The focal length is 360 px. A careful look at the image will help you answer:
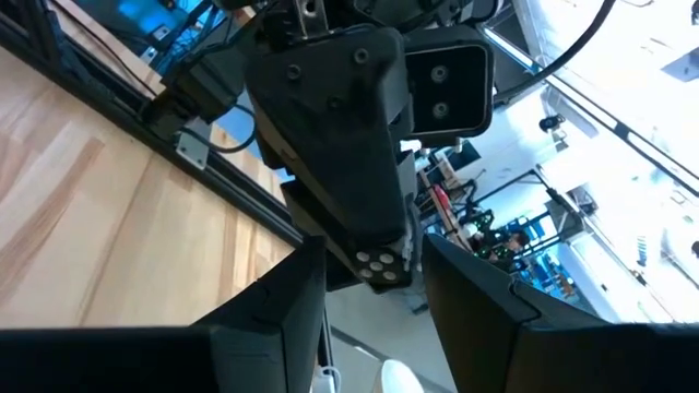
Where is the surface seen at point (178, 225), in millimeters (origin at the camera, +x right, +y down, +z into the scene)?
(-226, 39, 475)

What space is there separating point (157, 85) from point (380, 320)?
9.442 feet

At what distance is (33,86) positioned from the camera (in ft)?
1.312

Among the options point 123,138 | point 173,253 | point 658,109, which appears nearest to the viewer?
point 173,253

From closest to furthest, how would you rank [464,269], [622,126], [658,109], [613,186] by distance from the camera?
[464,269]
[658,109]
[622,126]
[613,186]

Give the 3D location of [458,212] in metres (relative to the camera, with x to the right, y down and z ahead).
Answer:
(1.269, 0.184, 4.086)

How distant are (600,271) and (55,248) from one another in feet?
17.188

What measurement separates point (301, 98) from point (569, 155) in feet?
16.205

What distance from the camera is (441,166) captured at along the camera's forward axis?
4276mm

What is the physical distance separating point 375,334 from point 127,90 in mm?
2720

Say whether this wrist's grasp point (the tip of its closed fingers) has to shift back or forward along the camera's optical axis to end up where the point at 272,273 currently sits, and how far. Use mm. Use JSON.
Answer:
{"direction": "back", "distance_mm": 30}

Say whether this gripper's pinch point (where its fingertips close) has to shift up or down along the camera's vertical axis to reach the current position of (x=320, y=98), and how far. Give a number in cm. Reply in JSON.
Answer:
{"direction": "up", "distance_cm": 5.3}

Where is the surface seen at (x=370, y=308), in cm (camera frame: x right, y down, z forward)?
(20.0, 96.5, 306.4)

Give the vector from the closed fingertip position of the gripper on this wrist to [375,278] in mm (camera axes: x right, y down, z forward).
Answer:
(-3, 5, -8)

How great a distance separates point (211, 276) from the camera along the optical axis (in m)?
0.477

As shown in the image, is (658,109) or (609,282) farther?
(609,282)

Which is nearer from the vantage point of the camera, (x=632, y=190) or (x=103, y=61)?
(x=103, y=61)

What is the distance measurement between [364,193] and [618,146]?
16.282 ft

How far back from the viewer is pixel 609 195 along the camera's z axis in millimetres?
4215

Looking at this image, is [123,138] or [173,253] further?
[123,138]

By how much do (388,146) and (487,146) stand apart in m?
4.620

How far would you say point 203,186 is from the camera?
567mm

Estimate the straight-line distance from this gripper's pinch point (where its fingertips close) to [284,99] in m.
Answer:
0.063

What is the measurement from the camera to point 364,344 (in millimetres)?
2622

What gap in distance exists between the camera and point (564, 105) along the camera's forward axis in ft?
13.934

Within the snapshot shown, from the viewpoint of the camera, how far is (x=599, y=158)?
4146 mm

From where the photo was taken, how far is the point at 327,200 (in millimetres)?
103
